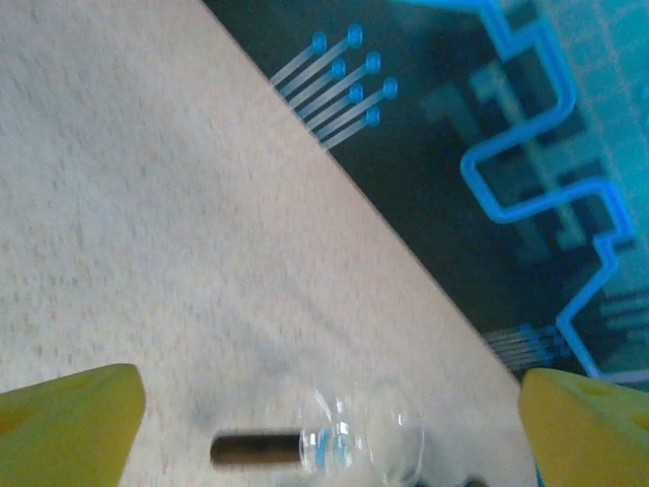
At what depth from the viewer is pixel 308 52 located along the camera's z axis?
0.48 meters

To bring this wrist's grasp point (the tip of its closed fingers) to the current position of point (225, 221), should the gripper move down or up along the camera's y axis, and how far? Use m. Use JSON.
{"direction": "up", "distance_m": 0.055}

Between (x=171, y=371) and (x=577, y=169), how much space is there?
1.704 feet

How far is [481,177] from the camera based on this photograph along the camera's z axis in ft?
1.77

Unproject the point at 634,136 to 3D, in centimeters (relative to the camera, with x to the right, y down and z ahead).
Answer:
(36.1, -12.4, 45.5)

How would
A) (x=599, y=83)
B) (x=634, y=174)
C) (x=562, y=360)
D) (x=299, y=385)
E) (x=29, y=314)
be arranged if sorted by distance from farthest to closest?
1. (x=562, y=360)
2. (x=634, y=174)
3. (x=599, y=83)
4. (x=299, y=385)
5. (x=29, y=314)

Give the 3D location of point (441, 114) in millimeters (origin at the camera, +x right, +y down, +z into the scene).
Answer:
(146, -161, 492)

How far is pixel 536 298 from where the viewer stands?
0.67 m

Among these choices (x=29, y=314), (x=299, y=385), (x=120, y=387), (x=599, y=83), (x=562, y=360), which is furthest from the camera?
(x=562, y=360)

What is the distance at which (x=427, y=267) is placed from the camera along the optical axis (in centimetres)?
67.9

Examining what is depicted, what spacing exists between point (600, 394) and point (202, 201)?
1.115 ft

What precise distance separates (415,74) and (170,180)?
30.7cm

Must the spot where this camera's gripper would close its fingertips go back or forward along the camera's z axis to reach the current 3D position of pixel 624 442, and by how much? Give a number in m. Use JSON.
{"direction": "back", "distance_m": 0.031}

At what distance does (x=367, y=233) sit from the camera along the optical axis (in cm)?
57.3

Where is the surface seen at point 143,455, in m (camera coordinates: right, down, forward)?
(-0.119, 0.139, 0.257)

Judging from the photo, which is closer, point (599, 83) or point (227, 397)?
point (227, 397)

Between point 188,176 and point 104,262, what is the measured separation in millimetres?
116

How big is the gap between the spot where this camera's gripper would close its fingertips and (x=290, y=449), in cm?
18.2

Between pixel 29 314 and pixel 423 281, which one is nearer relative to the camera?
pixel 29 314

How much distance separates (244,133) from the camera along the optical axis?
44.0 cm

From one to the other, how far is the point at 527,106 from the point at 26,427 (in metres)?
0.53

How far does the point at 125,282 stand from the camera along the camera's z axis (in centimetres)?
28.5

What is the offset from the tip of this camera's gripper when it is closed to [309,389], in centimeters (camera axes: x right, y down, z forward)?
(-1.6, 11.0, 29.5)

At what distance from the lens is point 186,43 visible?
416 millimetres

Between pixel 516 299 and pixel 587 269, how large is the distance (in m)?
0.12

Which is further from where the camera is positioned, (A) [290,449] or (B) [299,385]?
(B) [299,385]

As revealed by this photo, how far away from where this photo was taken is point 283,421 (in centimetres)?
35.1
